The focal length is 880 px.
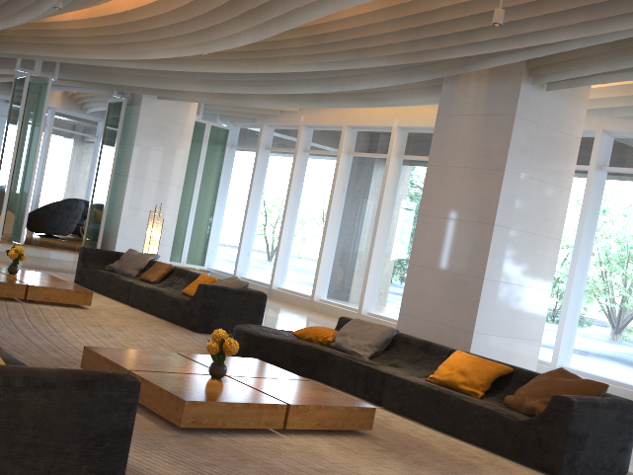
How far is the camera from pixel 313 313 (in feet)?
51.8

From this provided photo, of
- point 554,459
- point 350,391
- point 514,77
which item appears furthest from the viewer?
point 514,77

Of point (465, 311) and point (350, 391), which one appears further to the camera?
point (465, 311)

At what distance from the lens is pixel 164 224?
18102 millimetres

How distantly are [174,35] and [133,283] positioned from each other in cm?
337

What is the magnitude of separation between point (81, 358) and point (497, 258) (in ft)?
16.2

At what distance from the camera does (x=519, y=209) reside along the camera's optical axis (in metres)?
10.1

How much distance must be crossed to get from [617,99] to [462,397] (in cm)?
611

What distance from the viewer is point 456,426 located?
270 inches

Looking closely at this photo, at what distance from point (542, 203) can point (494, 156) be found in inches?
34.9

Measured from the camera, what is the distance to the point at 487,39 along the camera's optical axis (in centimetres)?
888

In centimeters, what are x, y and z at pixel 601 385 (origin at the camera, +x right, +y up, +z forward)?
(218, -113, 668)

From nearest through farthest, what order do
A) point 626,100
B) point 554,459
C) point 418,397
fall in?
point 554,459 → point 418,397 → point 626,100

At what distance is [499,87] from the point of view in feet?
33.3

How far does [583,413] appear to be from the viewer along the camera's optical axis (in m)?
6.16

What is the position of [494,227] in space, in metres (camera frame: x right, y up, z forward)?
(2.01, 0.11, 9.91)

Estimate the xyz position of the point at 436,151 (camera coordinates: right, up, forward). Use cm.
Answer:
(148, 105, 1080)

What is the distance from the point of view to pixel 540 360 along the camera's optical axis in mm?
12259

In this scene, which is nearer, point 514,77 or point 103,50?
point 514,77

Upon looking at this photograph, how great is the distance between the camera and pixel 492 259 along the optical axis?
392 inches

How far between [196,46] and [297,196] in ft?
19.2

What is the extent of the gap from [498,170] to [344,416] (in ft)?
15.4

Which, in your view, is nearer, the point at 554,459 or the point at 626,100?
the point at 554,459
